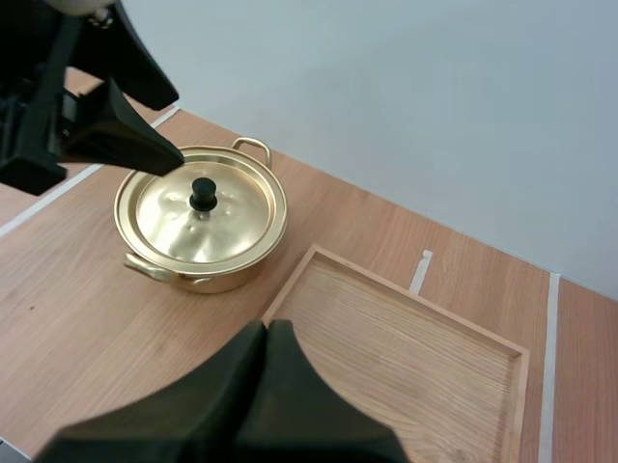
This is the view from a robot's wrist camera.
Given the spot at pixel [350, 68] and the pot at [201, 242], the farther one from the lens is the spot at pixel [350, 68].
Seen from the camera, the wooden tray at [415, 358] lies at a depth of 0.383 m.
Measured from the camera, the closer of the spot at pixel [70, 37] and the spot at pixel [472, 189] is the spot at pixel [70, 37].
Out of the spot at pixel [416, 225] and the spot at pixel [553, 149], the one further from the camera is the spot at pixel [416, 225].
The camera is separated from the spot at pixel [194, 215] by 0.371 m.
